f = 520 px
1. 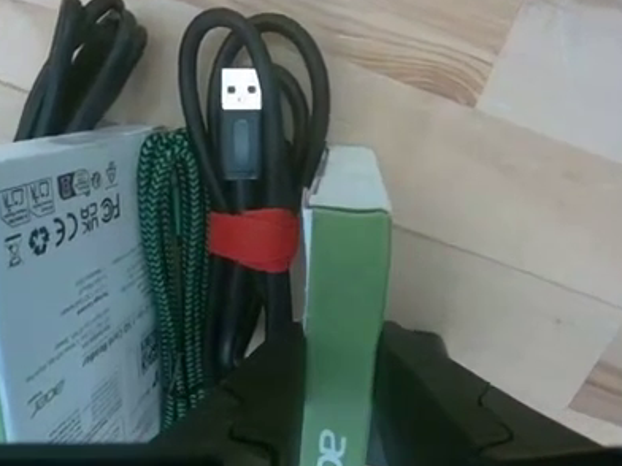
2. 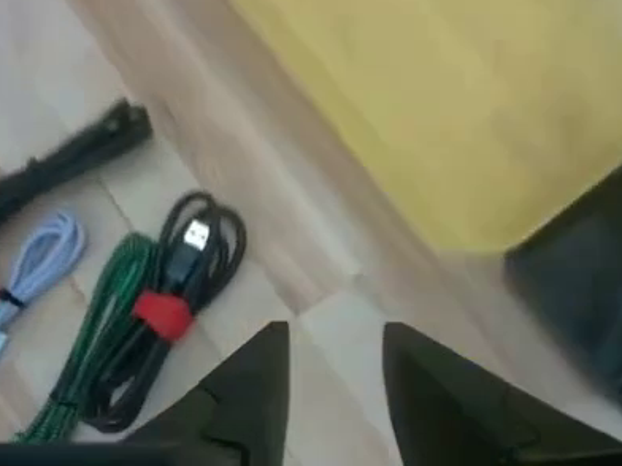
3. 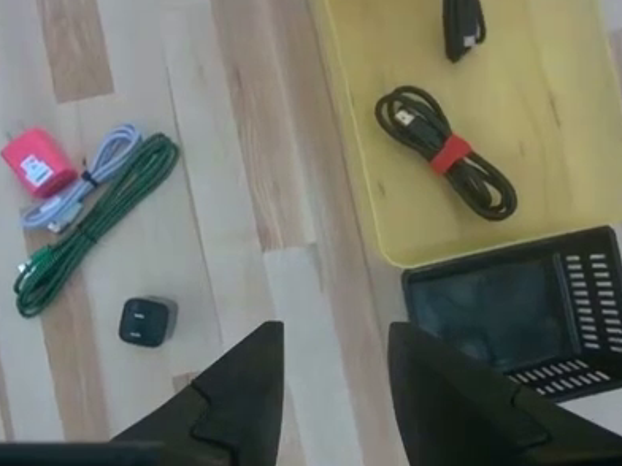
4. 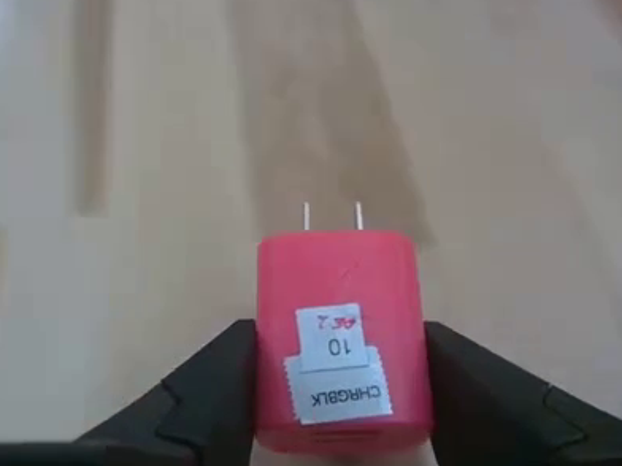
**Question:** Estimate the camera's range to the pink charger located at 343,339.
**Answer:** about 9.0 cm

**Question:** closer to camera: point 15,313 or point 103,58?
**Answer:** point 15,313

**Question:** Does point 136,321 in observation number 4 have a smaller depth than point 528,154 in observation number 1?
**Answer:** yes

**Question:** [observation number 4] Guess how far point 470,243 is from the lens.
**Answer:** about 13.9 cm

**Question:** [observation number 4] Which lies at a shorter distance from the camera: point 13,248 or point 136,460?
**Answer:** point 136,460

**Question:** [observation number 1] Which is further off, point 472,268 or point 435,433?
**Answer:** point 472,268

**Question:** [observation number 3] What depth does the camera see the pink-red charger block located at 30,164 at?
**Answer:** about 35.7 cm

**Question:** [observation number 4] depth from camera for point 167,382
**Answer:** about 7.3 cm

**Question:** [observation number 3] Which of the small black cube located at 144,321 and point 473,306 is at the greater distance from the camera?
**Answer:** point 473,306

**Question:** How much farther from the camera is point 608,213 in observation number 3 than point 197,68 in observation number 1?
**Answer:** 24.7 cm

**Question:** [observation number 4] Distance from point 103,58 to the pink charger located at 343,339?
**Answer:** about 14.2 cm

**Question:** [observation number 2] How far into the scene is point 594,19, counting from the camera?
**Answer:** about 31.2 cm

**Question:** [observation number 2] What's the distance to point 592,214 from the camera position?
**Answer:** about 28.8 cm

